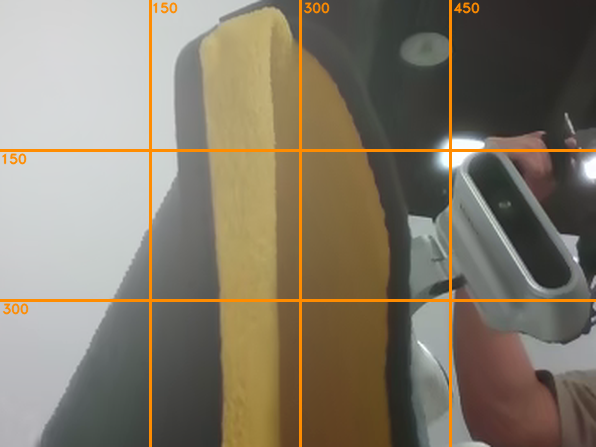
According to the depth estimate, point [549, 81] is 4.27 m from the camera.
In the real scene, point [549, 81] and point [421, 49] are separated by 0.55 m, point to point.
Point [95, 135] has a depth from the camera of 0.99 m.
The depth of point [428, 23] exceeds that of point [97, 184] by 3.11 m.
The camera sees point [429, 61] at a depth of 4.28 m.
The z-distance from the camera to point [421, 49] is 4.23 m.
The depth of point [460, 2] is 3.90 m.
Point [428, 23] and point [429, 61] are 0.23 m apart.
